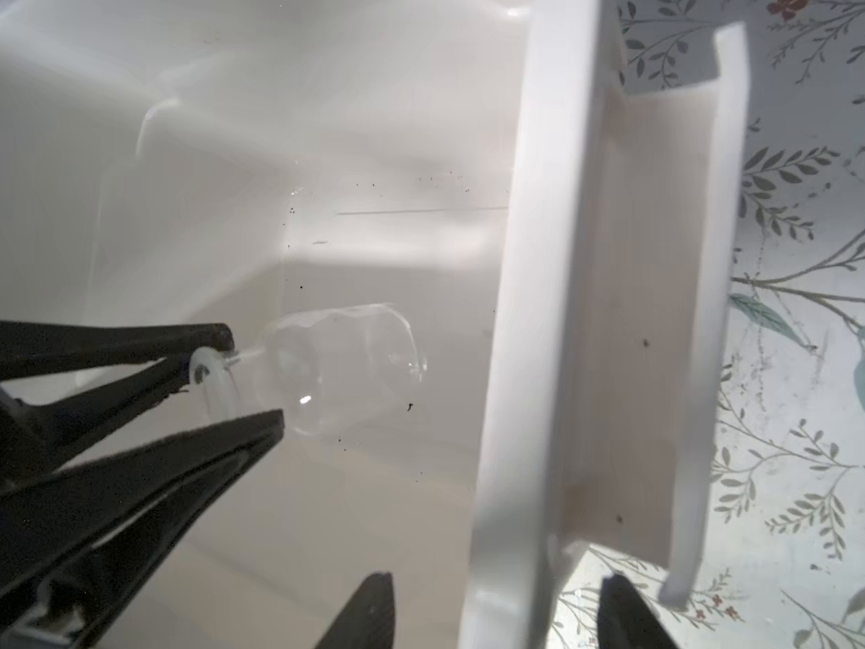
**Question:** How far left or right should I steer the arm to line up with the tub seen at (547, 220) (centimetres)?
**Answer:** Probably 1.0 centimetres to the right.

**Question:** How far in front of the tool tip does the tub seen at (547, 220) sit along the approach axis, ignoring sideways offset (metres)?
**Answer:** Approx. 0.020 metres.

